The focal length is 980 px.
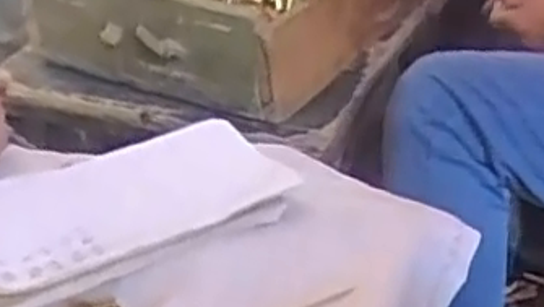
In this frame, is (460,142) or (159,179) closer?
(159,179)

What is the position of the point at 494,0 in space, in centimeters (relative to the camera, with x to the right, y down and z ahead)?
(24.6, -16.9, 106.9)

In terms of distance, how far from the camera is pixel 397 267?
1.868 ft

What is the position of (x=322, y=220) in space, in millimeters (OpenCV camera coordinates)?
(31, 41, 596)

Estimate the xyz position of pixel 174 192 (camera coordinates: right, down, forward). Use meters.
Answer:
(-0.063, 0.025, 0.643)

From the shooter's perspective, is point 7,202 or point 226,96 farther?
point 226,96

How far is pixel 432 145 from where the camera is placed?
935 millimetres

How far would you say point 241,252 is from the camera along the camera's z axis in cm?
58.3

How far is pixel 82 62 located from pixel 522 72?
1.539 ft

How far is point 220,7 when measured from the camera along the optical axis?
3.202ft

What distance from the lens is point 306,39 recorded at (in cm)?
99.7

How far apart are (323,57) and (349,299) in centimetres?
55.6

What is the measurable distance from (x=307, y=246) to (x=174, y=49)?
47.6 centimetres

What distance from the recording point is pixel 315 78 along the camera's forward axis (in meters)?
1.065

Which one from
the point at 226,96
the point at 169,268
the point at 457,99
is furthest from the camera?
the point at 226,96

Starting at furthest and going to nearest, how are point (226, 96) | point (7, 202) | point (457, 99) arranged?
point (226, 96) > point (457, 99) > point (7, 202)

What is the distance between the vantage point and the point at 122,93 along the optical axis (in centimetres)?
107.4

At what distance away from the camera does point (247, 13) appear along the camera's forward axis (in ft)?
3.103

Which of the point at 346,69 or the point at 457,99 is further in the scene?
the point at 346,69

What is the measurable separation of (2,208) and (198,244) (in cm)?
13.8

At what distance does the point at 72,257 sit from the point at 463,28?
88.3cm

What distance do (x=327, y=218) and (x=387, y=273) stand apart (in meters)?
0.055

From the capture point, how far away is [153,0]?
98.3cm
